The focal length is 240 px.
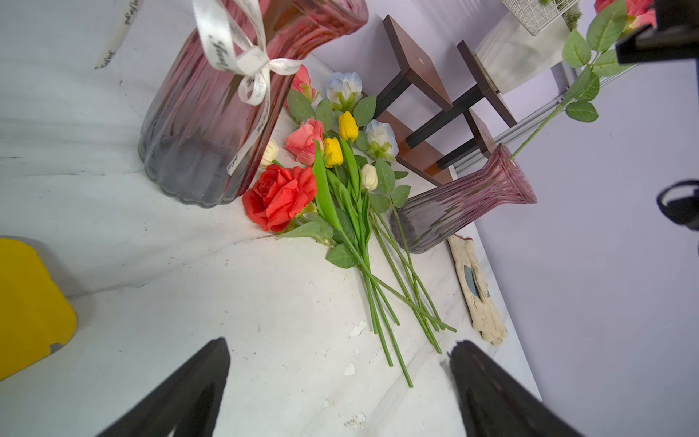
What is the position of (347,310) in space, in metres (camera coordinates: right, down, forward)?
(0.004, 0.117, 0.325)

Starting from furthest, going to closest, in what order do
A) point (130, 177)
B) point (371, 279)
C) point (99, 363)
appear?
1. point (371, 279)
2. point (130, 177)
3. point (99, 363)

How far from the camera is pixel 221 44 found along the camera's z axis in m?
0.085

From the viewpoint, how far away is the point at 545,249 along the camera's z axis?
2.255 feet

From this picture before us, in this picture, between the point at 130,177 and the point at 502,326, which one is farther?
the point at 502,326

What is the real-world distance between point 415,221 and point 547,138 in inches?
24.59

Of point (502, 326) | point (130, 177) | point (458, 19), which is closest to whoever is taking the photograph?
point (130, 177)

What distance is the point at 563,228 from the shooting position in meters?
0.668

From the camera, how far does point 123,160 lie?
22.6cm

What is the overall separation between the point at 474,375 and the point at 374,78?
2.101ft

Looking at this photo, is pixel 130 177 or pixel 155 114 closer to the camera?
pixel 155 114

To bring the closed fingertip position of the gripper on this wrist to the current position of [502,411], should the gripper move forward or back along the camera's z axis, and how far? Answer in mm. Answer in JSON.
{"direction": "back", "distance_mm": 24}

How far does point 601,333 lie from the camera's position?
0.570m

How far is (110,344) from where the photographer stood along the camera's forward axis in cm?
17.4

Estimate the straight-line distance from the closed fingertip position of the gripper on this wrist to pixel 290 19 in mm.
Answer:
153

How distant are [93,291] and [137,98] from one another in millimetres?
189

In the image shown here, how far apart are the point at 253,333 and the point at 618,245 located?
816mm

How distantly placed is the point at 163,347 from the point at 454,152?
77.0cm

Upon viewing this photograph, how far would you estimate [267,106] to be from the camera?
0.168 metres

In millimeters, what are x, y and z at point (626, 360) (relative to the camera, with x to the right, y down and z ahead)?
(617, 296, 534)

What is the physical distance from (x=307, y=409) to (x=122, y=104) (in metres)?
0.339

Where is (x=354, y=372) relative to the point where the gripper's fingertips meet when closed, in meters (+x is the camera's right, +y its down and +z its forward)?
(0.013, 0.125, 0.198)

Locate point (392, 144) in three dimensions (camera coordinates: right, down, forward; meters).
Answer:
(0.100, -0.136, 0.501)

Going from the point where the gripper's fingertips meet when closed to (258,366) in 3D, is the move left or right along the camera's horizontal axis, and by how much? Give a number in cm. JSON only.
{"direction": "left", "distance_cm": 8.0}

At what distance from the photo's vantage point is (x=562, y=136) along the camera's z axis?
717 millimetres

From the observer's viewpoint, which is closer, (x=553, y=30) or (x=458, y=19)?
(x=553, y=30)

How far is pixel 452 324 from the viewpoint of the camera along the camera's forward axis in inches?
18.95
